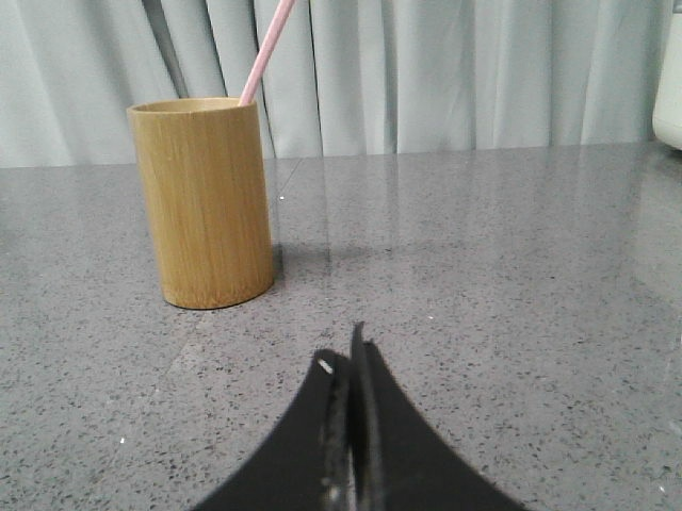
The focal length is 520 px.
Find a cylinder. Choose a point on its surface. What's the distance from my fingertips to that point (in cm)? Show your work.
Where the fingertips would meet: pixel (351, 387), depth ≈ 11.7 cm
Cylinder: pixel (205, 200), depth ≈ 32.7 cm
Ahead = object depth - fingertip depth = 32.7 - 11.7 = 21.0 cm
Right of the fingertips ≈ -8.5 cm
Down from the fingertips ≈ -5.8 cm
Distance = √(ahead² + right² + down²) = √(21.0² + (-8.5)² + (-5.8)²) = 23.4 cm
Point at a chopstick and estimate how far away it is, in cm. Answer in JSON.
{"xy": [268, 52], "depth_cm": 32.9}
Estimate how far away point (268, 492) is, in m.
0.065
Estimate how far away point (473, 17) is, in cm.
68.6
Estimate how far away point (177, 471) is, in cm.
22.4
